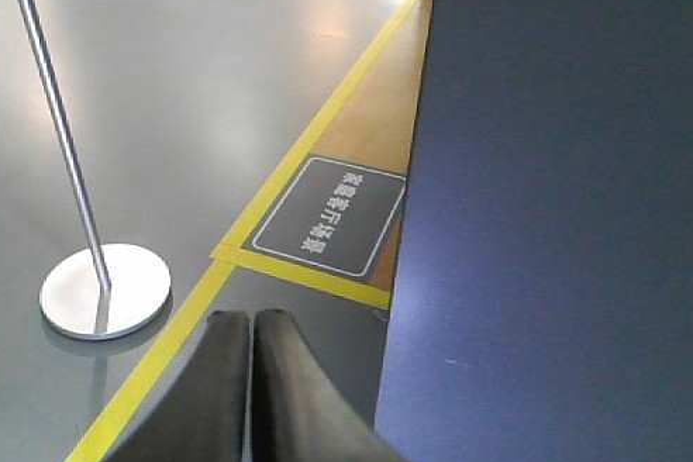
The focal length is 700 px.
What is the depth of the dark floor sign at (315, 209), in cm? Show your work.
True size ≈ 29.6 cm
Opposite edges: (277, 199), (386, 229)
Size in the image = √((386 - 277)² + (229 - 199)²) = 113 px
Depth = focal length · true size / size in the image = 700 · 29.6 / 113 = 183.4 cm
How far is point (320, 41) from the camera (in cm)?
269.7
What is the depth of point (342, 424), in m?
0.082
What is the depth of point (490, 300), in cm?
60.0
